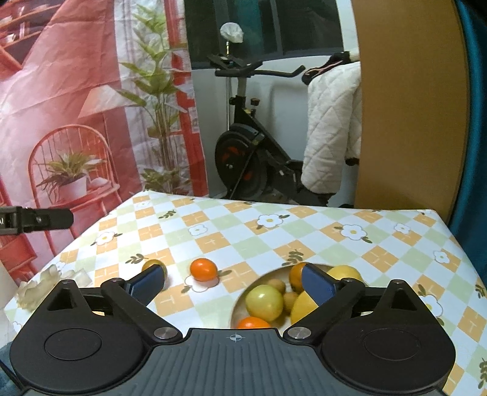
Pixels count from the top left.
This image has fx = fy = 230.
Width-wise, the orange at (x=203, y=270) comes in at four centimetres.
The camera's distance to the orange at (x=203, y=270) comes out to thirty-four centimetres.
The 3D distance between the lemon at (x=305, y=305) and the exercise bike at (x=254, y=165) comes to one hundred eighteen centimetres.
